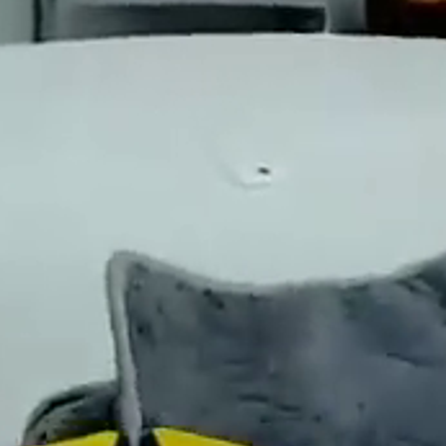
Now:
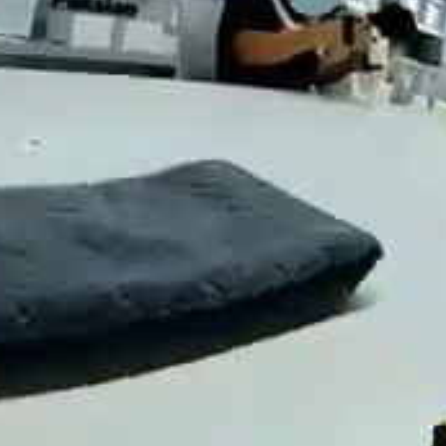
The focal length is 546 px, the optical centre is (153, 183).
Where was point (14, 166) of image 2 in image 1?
[259, 218]
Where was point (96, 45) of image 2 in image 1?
out of view
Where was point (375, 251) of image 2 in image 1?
out of view
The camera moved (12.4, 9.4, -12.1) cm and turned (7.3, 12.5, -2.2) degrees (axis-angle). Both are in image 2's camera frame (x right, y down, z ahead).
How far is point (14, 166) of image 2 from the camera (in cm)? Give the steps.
Same point in image 1: (259, 218)
Lens distortion: small
Corrected for the turn = (259, 218) rotated by (-7.3, -12.5, 2.2) degrees = (136, 290)
Shift in y = 290 - 166 = 124 px
Pixels from centre = 290 - 183 = 107 px
Depth = (focal length * move down - pixels from centre * move ahead) / shift = (546 * 9.4 - 107 * (-12.1)) / 124 = (5132.4 - (-1294.7)) / 124 = 6427.1 / 124 = 51.8 cm
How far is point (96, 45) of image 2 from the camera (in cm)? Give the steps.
Same point in image 1: out of view, so can't triangulate
Depth by eye ~ 250.3 cm
